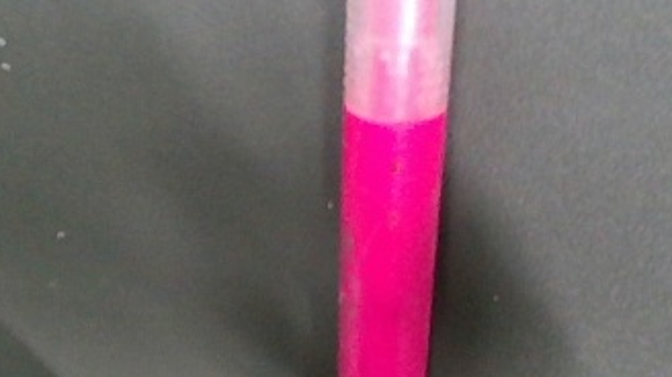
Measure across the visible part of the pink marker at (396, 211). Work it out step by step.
Real size ≈ 1.4 cm
Opposite edges: (343, 210), (437, 212)
Size in the image = √((437 - 343)² + (212 - 210)²) = 94 px
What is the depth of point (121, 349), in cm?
15.3
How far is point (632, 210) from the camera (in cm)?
12.2
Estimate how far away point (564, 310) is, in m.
0.132
